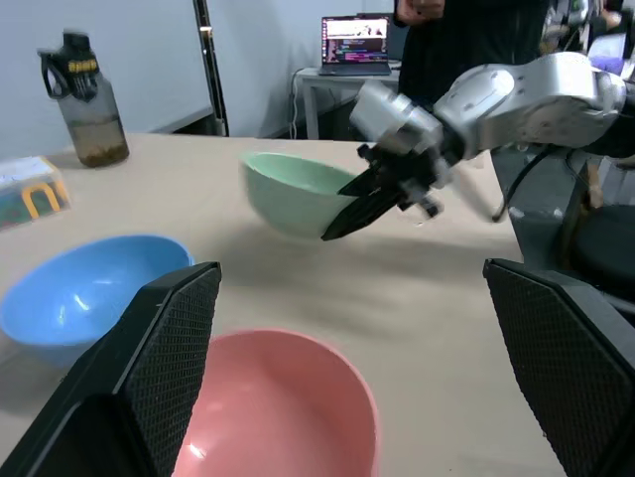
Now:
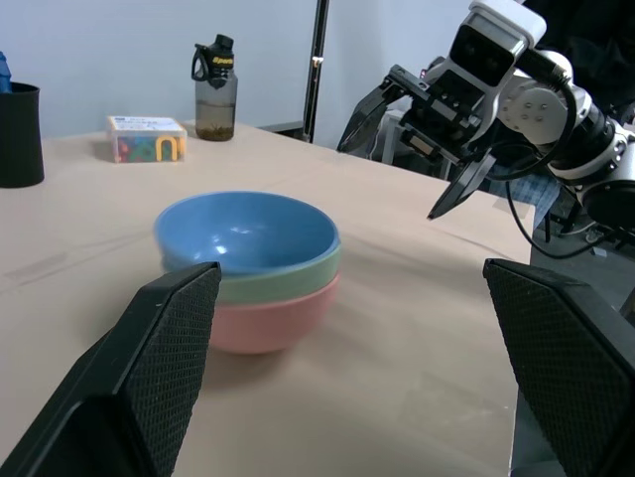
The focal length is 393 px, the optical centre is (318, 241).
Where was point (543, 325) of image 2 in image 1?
on the gripper
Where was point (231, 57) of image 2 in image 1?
[93, 58]
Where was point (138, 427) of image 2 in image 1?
on the gripper
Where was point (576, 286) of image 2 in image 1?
on the gripper
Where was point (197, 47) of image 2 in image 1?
[42, 55]
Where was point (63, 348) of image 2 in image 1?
out of view
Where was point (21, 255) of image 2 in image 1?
out of view
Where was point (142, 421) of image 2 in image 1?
on the gripper
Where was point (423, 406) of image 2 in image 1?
out of view
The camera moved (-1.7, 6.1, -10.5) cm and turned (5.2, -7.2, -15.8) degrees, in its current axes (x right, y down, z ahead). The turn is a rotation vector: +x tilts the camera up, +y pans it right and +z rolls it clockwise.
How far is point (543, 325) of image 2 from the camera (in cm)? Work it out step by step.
Match in image 1: it moves with the camera, so can't triangulate
Estimated depth ≈ 7.7 cm
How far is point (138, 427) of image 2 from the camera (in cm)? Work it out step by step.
Match in image 1: it moves with the camera, so can't triangulate
Estimated depth ≈ 5.9 cm
